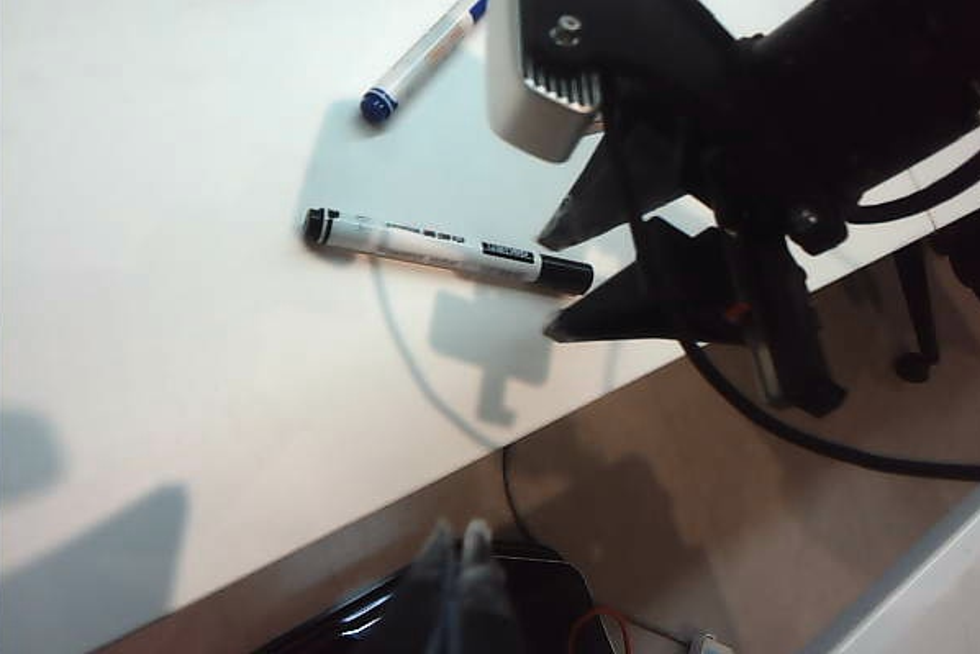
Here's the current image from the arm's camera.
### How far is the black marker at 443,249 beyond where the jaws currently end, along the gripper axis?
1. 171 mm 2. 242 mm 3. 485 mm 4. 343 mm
2.

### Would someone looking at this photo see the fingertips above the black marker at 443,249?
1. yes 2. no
2.

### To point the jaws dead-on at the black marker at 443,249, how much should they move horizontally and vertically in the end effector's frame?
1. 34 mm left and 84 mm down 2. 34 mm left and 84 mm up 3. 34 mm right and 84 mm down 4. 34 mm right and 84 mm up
1.

